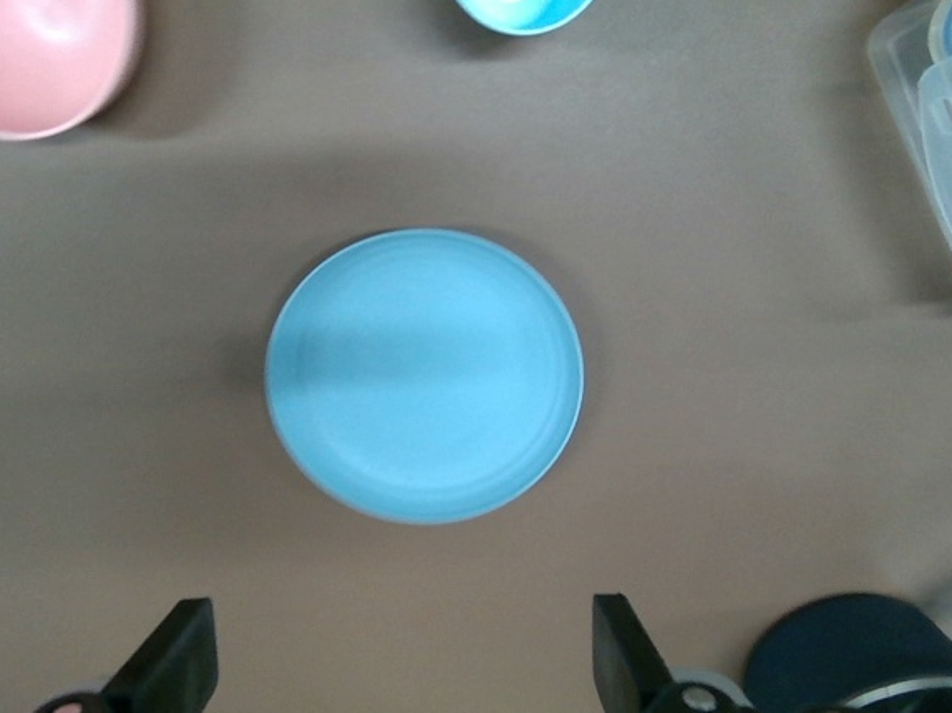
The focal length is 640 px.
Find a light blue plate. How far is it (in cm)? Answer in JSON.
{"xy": [423, 380], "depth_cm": 42.5}
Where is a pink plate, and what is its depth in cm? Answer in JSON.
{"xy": [22, 52], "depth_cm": 35.3}
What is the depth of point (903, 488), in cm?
45.2
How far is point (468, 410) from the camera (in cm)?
43.2
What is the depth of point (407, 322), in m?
0.411
